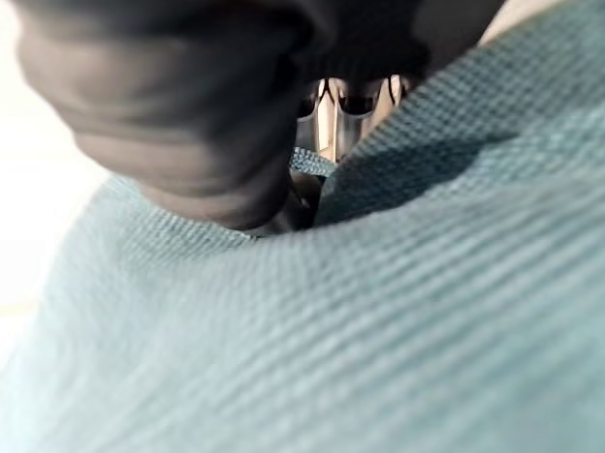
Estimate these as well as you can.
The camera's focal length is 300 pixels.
Q: Could you estimate how far the spot at [332, 236] is from the camera? (Unit: m) Digits only.
A: 0.072
Q: What's the distance from my viewpoint to the spot at [483, 86]? (Unit: m) Digits only.
A: 0.073
Q: depth of the spot at [603, 83]
(Unit: m) Digits only.
A: 0.061
Q: From where this photo was taken, how far away is the spot at [373, 75]? (Unit: m) Digits only.
A: 0.078
Q: depth of the spot at [515, 106]
(Unit: m) Digits only.
A: 0.070
